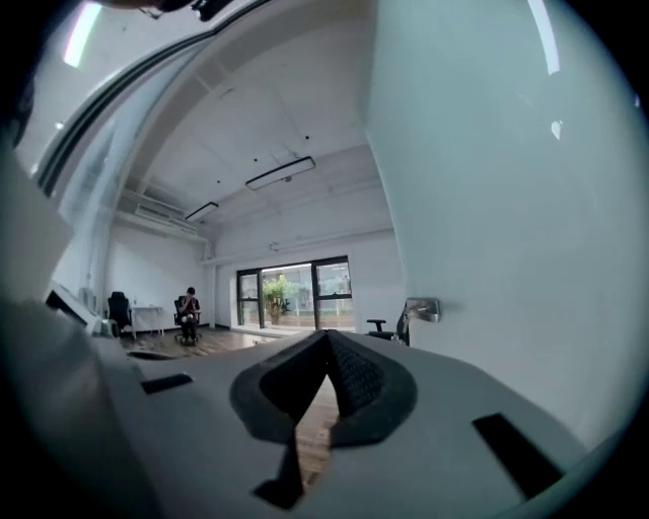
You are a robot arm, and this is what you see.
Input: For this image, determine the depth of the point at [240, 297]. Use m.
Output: 4.363 m.
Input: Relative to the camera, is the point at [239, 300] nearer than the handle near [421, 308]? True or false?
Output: False.
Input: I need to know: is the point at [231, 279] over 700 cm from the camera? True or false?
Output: False.
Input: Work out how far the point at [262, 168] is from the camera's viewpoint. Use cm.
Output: 254.0 cm.
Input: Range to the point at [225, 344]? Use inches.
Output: 108.1 in.
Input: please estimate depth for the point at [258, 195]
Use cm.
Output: 323.7 cm.
